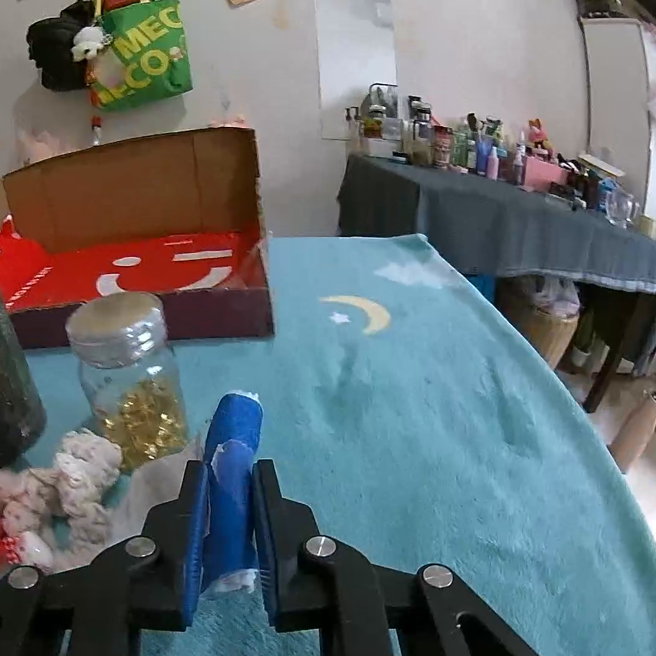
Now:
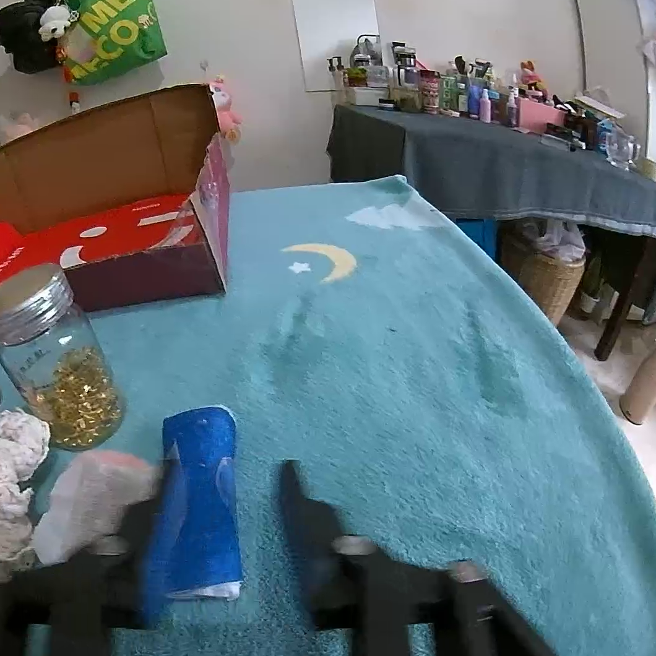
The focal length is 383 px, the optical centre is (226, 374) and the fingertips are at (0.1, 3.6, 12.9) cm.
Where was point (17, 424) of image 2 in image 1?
[88, 445]
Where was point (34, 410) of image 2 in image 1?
[105, 433]
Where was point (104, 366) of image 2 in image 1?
[180, 398]
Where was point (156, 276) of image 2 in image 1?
[215, 315]
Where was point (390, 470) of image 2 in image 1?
[437, 497]
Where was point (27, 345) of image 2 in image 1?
[120, 370]
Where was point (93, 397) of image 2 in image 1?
[168, 426]
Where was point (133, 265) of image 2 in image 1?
[195, 302]
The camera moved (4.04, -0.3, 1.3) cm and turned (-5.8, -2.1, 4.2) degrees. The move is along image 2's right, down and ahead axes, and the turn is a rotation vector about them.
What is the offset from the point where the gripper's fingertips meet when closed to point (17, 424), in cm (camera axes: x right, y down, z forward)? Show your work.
In image 1: (88, 445)
Lens distortion: too large to triangulate
Depth by eye ≈ 14.9 cm
Right of the camera ≈ -9.2 cm
Down from the camera ≈ 2.2 cm
From the fingertips = (right, down, depth) - fingertips = (-9.2, 2.2, 14.9) - (0.1, 3.6, 12.9) = (-9.3, -1.4, 2.0) cm
Between the fingers? no
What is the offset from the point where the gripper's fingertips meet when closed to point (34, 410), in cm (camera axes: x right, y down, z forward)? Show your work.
In image 1: (105, 433)
Lens distortion: too large to triangulate
Depth by eye ≈ 15.8 cm
Right of the camera ≈ -8.7 cm
Down from the camera ≈ 1.6 cm
From the fingertips = (right, down, depth) - fingertips = (-8.7, 1.6, 15.8) - (0.1, 3.6, 12.9) = (-8.8, -2.0, 2.9) cm
Between the fingers? no
